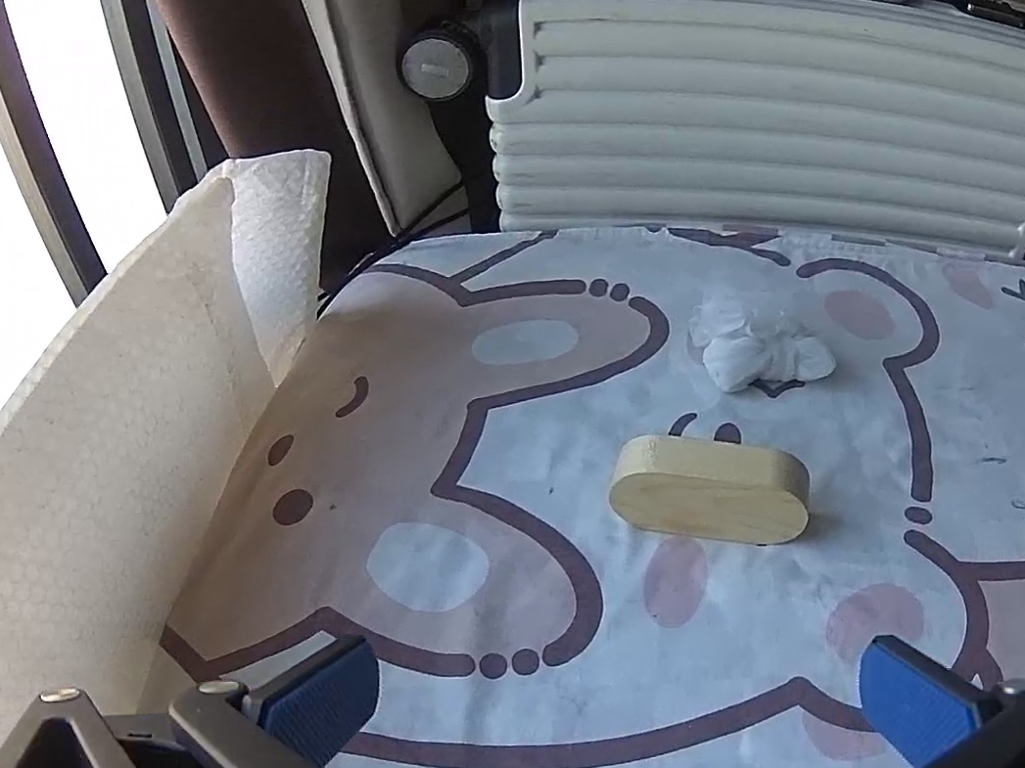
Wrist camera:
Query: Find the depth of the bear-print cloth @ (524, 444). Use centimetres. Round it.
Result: 39 cm
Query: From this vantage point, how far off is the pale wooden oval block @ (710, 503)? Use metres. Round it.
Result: 0.33 m
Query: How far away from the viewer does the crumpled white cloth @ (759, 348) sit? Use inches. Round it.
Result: 15 in
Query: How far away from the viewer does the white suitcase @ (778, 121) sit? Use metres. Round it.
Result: 0.45 m
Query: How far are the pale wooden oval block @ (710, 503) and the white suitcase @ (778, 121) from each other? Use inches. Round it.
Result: 11 in
